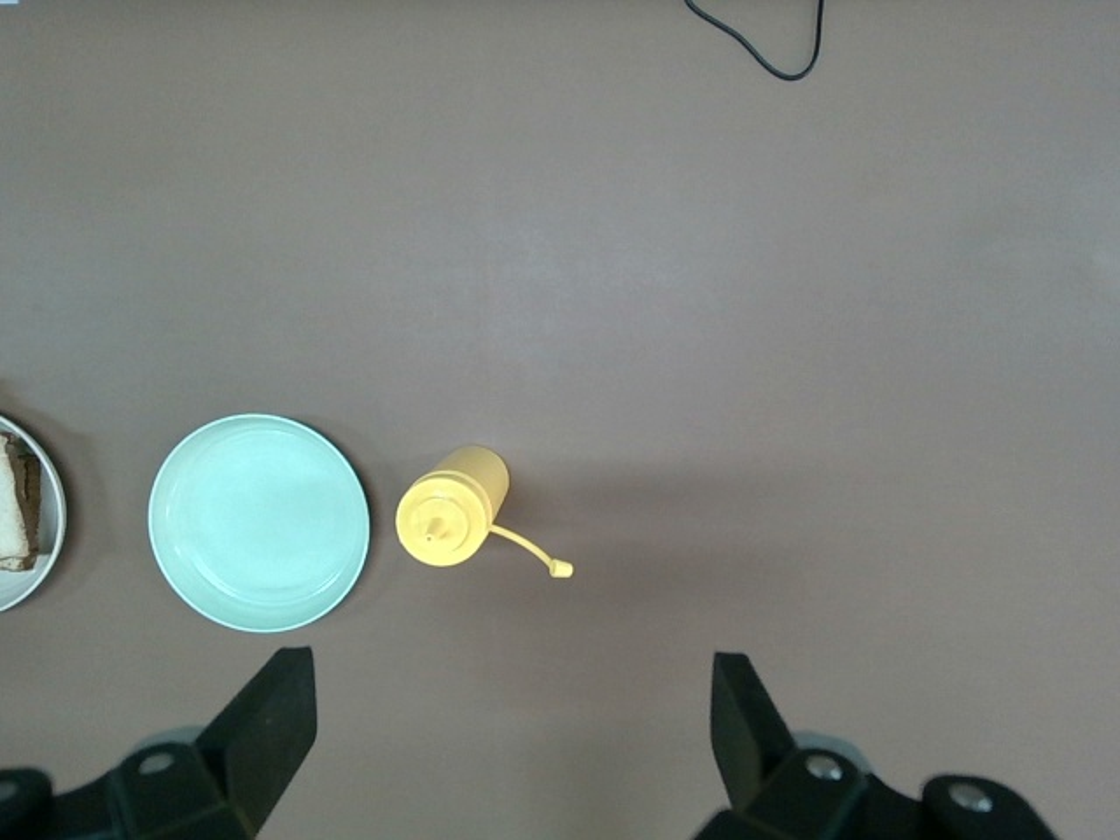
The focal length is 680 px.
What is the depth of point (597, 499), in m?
0.619
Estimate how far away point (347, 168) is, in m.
0.596
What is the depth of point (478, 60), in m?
0.587
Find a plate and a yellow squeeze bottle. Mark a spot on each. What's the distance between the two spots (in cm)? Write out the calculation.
Plate: pixel (258, 511), depth ≈ 61.6 cm
Yellow squeeze bottle: pixel (445, 515), depth ≈ 44.8 cm
Gap across the image ≈ 20.2 cm
Depth gap = 61.6 - 44.8 = 16.8 cm
Total distance = √(gap across the image² + depth gap²) = √(20.2² + 16.8²) = 26.3 cm
